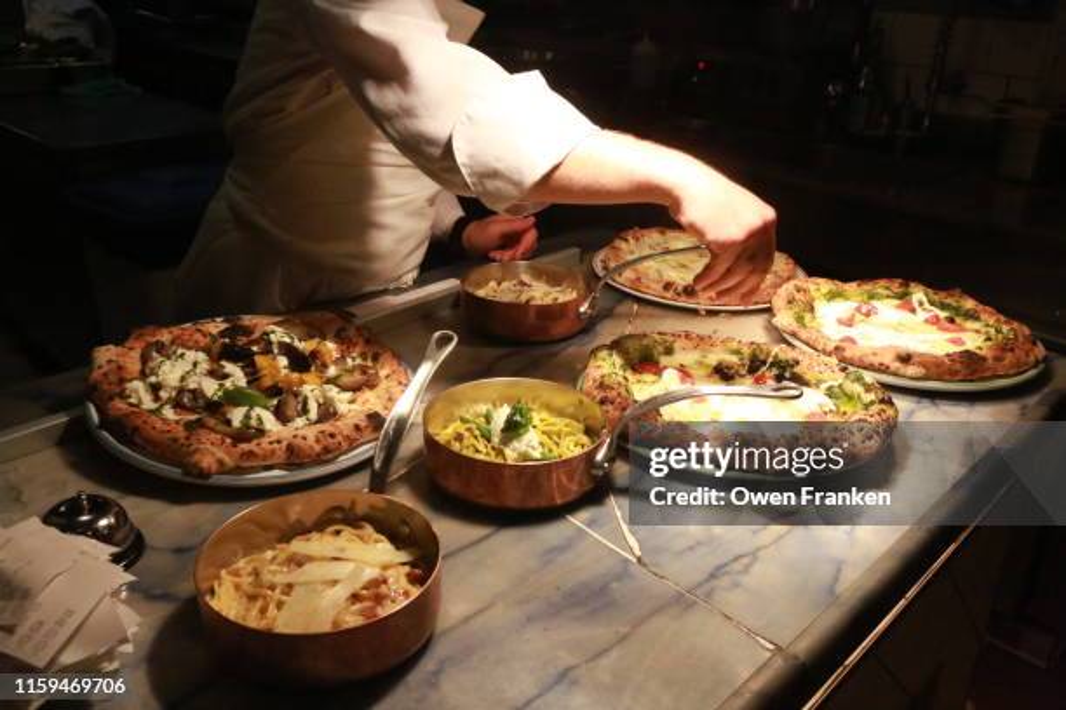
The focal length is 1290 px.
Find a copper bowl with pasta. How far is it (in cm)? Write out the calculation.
Position in the image: (319, 587)
Opposite edges: (199, 604), (439, 569)
Size in the image = sqrt((439 - 199)^2 + (604 - 569)^2) = 243 px
Real size: about 17.4 cm
Distance = focal length * real size / size in the image = 1290 * 17.4 / 243 = 92.4 cm
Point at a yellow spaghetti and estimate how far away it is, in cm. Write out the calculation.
Position in the image: (317, 582)
Opposite edges: (208, 599), (420, 569)
Size in the image = sqrt((420 - 208)^2 + (599 - 569)^2) = 214 px
Real size: about 15.4 cm
Distance = focal length * real size / size in the image = 1290 * 15.4 / 214 = 92.8 cm
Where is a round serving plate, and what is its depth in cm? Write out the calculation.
Position in the image: (222, 479)
Opposite edges: (93, 437), (368, 458)
Size in the image = sqrt((368 - 93)^2 + (458 - 437)^2) = 276 px
Real size: about 23.2 cm
Distance = focal length * real size / size in the image = 1290 * 23.2 / 276 = 108.4 cm
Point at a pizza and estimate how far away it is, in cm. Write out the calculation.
Position in the image: (246, 392)
Opposite edges: (89, 395), (406, 385)
Size in the image = sqrt((406 - 89)^2 + (395 - 385)^2) = 317 px
Real size: about 29.1 cm
Distance = focal length * real size / size in the image = 1290 * 29.1 / 317 = 118.4 cm
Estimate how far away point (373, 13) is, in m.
1.103
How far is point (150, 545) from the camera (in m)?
1.006
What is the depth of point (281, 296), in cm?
155.6
